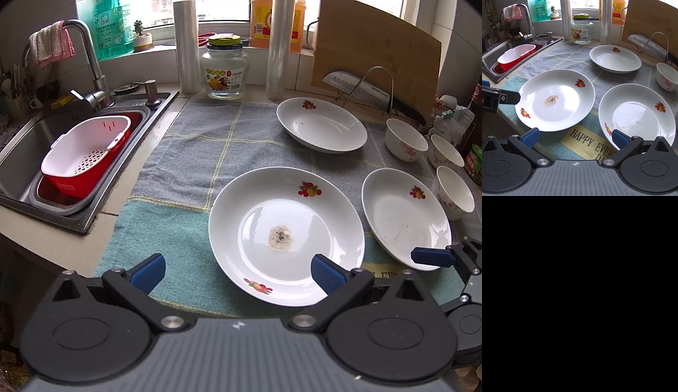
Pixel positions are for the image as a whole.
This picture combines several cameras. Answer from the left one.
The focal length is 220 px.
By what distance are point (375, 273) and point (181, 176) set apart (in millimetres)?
306

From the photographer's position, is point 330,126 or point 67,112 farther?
point 67,112

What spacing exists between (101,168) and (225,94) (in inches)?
12.60

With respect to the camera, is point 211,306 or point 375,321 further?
point 211,306

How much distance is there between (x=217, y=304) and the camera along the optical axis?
22.0 cm

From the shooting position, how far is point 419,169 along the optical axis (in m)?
0.369

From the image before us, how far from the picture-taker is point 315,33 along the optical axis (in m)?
0.398

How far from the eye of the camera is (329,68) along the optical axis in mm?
416

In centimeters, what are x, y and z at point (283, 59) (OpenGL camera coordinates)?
(10.0, 32.1, -42.4)

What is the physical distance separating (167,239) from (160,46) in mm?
617

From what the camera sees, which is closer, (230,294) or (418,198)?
(230,294)

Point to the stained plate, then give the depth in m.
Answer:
(286, 235), 0.266 m

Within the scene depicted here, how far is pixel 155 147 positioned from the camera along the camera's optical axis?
0.369 meters

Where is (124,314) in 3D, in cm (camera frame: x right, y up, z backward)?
(-3.6, -3.6, -5.8)

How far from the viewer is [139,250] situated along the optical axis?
25.4 cm

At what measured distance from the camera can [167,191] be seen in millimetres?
313

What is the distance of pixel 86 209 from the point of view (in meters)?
0.310

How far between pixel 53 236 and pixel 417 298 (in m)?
0.413

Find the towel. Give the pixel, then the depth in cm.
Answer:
(187, 157), 36.1 cm
